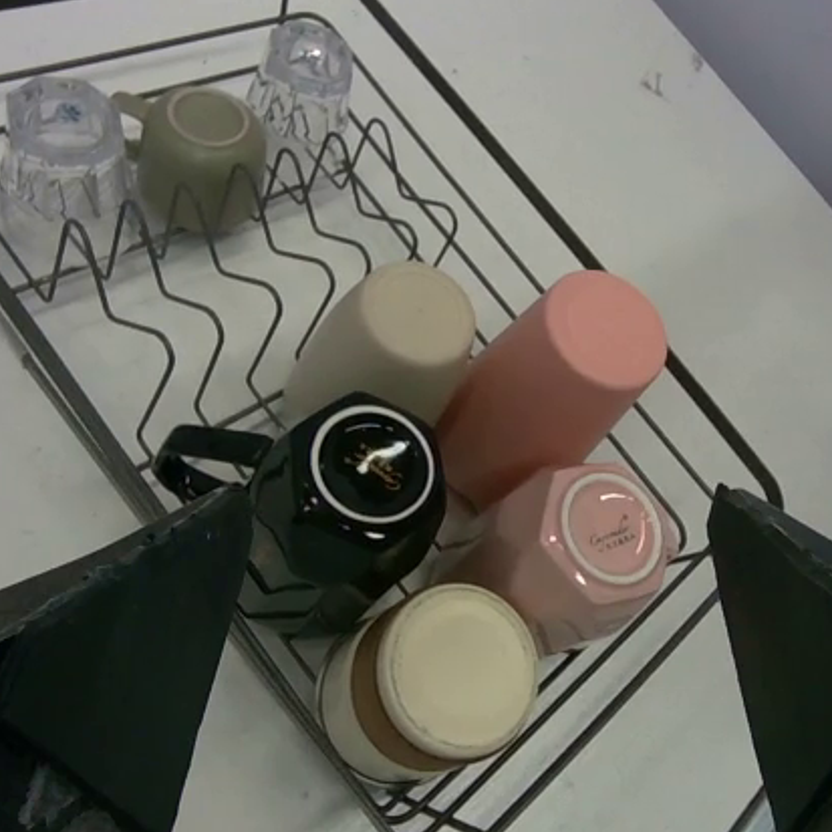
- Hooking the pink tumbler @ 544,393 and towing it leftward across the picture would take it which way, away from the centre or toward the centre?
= toward the centre
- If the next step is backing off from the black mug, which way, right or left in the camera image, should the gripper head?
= right
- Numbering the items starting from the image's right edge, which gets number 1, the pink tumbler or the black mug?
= the pink tumbler
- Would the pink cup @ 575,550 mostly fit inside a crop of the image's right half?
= yes
